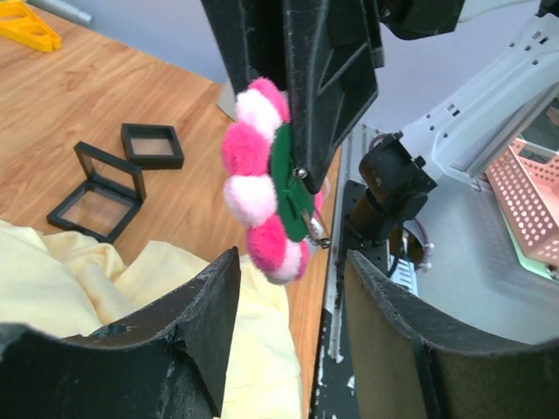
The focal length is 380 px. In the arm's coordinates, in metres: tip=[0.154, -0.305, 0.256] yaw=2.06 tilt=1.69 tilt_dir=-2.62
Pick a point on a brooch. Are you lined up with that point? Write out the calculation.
Brooch: at (264, 188)
Spot straight below the gripper: (292, 257)
Offset right in the image ≈ -0.022 m
Offset up in the image ≈ -0.013 m, after correcting for the viewing angle (in raw pixels, the point is above the landing spot)
Image right, in the arm's axes = (cos(yaw), sin(yaw)) = (cos(2.06), sin(2.06)) = (-0.470, 0.883)
Image up, in the arm's axes = (-sin(yaw), cos(yaw)) = (-0.883, -0.470)
Move = offset right × image right + offset up × image up = -0.022 × (-0.470, 0.883) + (-0.013) × (-0.883, -0.470) = (0.022, -0.013) m
New position = tip + move = (0.154, -0.305) + (0.022, -0.013) = (0.176, -0.318) m
Distance to move = √(0.022² + (-0.013)²) = 0.026 m
Lined up (within 0.02 m)? 0.026 ≥ 0.02, so no
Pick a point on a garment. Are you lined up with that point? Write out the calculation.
Garment: at (41, 279)
Spot straight below the gripper: (292, 257)
Offset right in the image ≈ -0.131 m
Offset up in the image ≈ 0.054 m, after correcting for the viewing angle (in raw pixels, the point is below the landing spot)
Image right, in the arm's axes = (cos(yaw), sin(yaw)) = (cos(2.06), sin(2.06)) = (-0.470, 0.883)
Image up, in the arm's axes = (-sin(yaw), cos(yaw)) = (-0.883, -0.470)
Move = offset right × image right + offset up × image up = -0.131 × (-0.470, 0.883) + 0.054 × (-0.883, -0.470) = (0.014, -0.141) m
New position = tip + move = (0.154, -0.305) + (0.014, -0.141) = (0.168, -0.446) m
Distance to move = √(0.014² + (-0.141)²) = 0.142 m
Lined up (within 0.02 m)? 0.142 ≥ 0.02, so no
